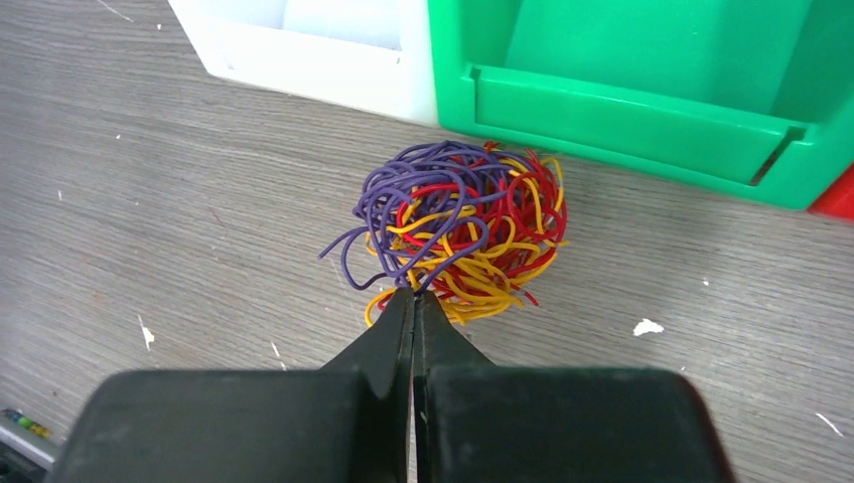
<question>As seen in the picture, which way should the gripper move horizontally to make room between itself and the green bin located at (638, 103)?</question>
<answer>Left</answer>
<question>Is the end effector positioned to the left of the red plastic bin located at (834, 203)? Answer yes or no.</question>
<answer>Yes</answer>
<question>which way does the red plastic bin located at (834, 203) move in the image to get to the green bin located at (638, 103), up or down?</question>
<answer>Up</answer>
